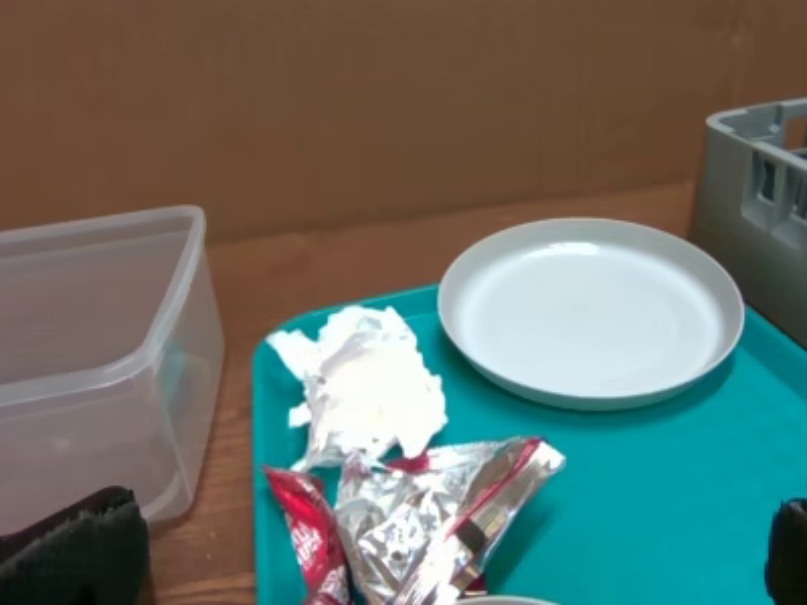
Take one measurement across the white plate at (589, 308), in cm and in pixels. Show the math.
True span ≈ 18.7 cm
Edges: (441, 314), (743, 314)
Span in the image = 743 − 441 = 302 px
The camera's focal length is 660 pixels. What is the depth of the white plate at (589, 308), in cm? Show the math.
Depth = focal length × true span / span in the image = 660 × 18.7 / 302 = 40.9 cm
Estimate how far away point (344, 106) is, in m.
0.572
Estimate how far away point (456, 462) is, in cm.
31.6
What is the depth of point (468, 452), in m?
0.320
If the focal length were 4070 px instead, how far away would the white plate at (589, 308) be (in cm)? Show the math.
Depth = focal length × true span / span in the image = 4070 × 18.7 / 302 = 252.0 cm
